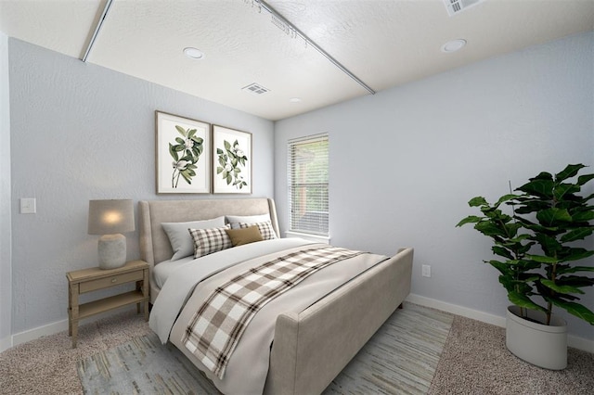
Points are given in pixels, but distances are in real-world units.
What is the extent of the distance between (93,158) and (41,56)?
37.2 inches

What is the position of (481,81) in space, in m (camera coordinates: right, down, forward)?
(1.88, -1.19, 2.43)

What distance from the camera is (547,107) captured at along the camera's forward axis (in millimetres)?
2145

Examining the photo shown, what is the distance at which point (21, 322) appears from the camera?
209 centimetres

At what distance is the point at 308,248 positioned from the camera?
9.00 ft

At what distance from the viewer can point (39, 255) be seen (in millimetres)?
2172

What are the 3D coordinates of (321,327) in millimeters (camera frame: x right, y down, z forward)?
(136, 719, 1314)

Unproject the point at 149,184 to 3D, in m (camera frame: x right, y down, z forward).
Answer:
(-1.76, -0.16, 2.86)

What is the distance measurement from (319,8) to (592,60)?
2.29 metres

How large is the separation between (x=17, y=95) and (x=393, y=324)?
13.3 feet

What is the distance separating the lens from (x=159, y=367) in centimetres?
179

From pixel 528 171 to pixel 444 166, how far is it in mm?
686

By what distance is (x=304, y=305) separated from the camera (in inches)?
60.4

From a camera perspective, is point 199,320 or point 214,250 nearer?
point 199,320

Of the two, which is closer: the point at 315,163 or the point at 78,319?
the point at 78,319

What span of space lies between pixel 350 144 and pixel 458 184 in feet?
4.69

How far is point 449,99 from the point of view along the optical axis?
262cm

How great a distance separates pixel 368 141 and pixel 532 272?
2154 millimetres

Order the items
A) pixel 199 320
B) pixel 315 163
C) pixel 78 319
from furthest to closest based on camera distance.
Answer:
pixel 315 163 → pixel 78 319 → pixel 199 320

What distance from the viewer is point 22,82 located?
2.08 metres

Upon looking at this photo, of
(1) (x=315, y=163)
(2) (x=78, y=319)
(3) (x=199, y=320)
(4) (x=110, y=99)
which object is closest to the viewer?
(3) (x=199, y=320)

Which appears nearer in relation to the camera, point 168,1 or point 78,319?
point 168,1

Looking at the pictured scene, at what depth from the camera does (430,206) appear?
2760 mm
